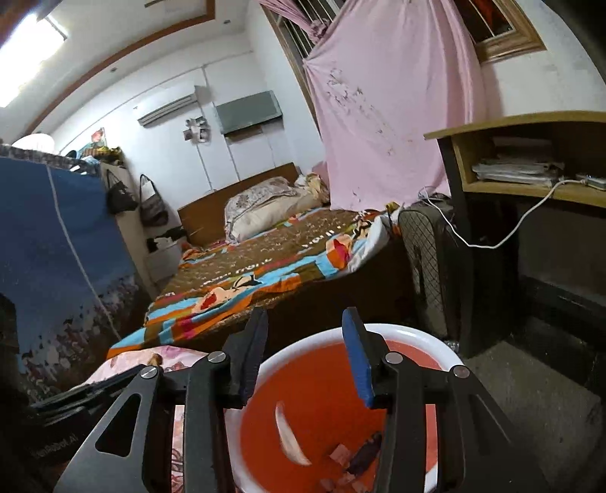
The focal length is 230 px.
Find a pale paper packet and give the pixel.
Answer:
[290,436]

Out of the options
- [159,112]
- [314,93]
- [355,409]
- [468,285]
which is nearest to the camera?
[355,409]

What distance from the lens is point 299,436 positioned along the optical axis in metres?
0.289

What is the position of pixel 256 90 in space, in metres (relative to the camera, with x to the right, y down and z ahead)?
(-0.540, -1.983, 2.319)

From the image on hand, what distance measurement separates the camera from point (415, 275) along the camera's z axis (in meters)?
0.721

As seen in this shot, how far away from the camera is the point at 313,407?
30.4 centimetres

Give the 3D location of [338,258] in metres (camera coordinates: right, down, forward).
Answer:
(0.119, 0.017, 0.725)

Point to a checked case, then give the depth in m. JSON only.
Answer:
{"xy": [424, 258], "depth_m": 0.656}

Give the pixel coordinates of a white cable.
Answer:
[534,207]

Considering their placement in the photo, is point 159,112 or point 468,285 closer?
point 468,285

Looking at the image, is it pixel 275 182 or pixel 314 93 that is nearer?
pixel 314 93

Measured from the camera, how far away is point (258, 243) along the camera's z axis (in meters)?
1.606

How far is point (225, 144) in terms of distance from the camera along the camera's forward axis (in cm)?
237.6

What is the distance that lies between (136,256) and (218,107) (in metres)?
1.851

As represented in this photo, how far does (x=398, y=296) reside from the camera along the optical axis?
77.4 centimetres

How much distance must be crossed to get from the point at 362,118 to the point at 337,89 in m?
0.311

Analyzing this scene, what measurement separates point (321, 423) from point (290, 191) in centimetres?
198.1

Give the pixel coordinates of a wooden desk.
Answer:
(530, 125)

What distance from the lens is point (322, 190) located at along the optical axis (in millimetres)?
2122

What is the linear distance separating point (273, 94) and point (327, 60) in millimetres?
1382

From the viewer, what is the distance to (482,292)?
514 mm
